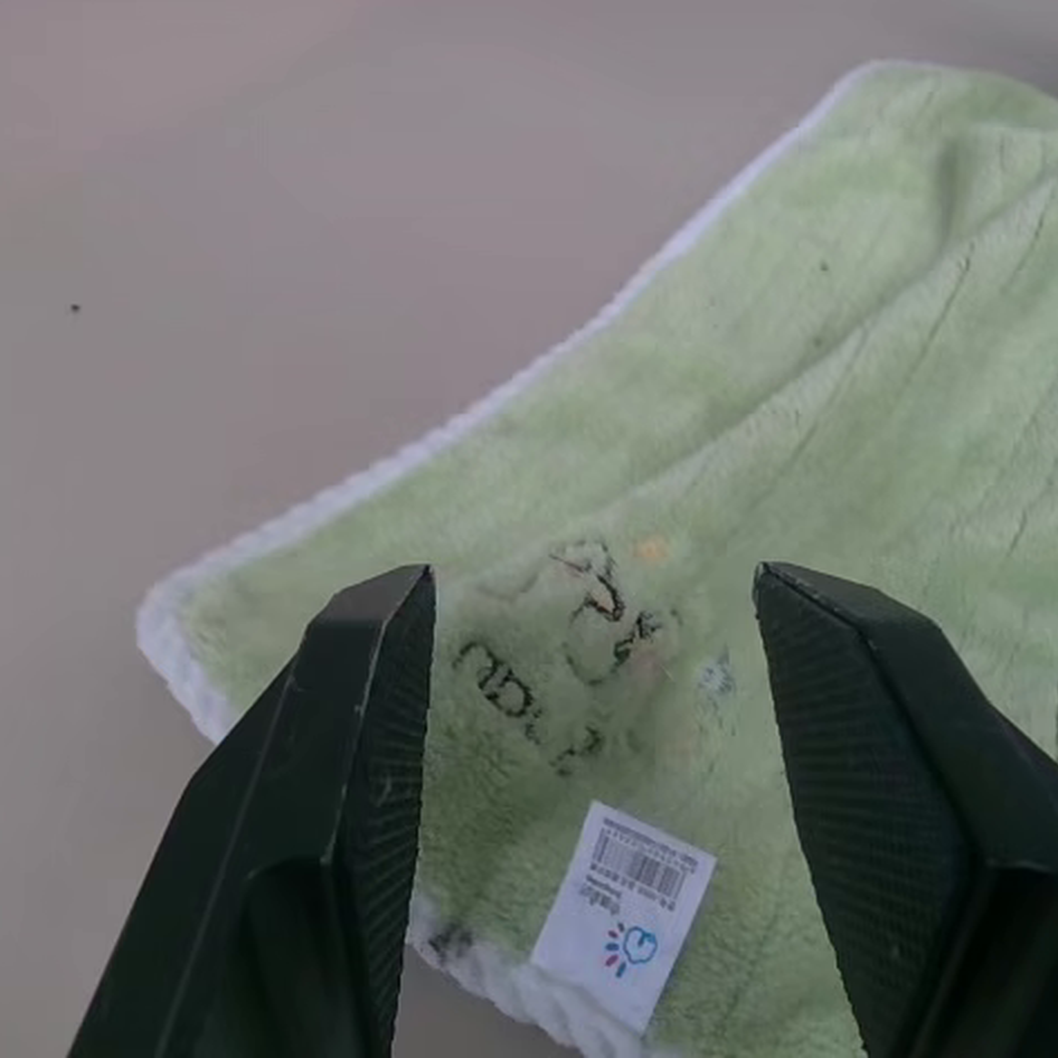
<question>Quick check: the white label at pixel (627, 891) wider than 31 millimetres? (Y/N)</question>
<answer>N</answer>
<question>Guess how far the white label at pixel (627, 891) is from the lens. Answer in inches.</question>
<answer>Looks like 5.2 inches.</answer>
